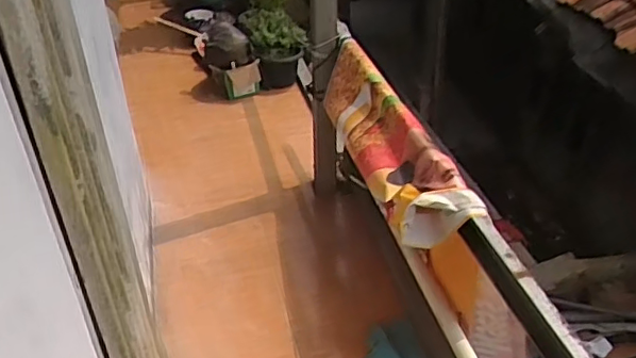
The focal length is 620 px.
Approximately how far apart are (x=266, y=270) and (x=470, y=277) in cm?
67.9

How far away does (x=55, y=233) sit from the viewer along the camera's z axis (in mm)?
820

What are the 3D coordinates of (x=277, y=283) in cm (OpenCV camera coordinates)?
(-12.6, 32.3, 191.9)

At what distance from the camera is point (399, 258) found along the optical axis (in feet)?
5.790

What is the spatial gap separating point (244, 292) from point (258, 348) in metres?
0.204

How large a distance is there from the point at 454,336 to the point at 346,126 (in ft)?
2.111

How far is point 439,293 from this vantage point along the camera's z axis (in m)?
1.652

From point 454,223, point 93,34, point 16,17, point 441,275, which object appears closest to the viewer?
point 16,17

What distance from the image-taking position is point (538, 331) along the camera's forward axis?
1050 millimetres

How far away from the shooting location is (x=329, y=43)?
2.044 metres

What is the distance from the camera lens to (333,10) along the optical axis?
1.988 meters

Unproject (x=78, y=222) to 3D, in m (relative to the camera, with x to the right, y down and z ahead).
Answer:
(-0.347, 0.062, 0.902)

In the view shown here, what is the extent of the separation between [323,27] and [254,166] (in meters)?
0.621

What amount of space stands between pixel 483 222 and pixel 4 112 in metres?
0.891

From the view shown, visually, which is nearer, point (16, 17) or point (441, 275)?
point (16, 17)

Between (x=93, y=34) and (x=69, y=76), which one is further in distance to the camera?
(x=93, y=34)

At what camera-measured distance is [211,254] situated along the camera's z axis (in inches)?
85.34

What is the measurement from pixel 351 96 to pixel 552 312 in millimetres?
949

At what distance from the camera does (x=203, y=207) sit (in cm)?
217.2

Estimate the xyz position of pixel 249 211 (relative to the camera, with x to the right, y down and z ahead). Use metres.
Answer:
(-0.238, 0.113, 2.161)

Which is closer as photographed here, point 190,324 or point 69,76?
point 69,76

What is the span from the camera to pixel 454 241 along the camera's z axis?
1.599 m

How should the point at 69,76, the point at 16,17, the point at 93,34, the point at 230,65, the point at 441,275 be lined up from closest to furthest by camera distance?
1. the point at 16,17
2. the point at 69,76
3. the point at 93,34
4. the point at 441,275
5. the point at 230,65
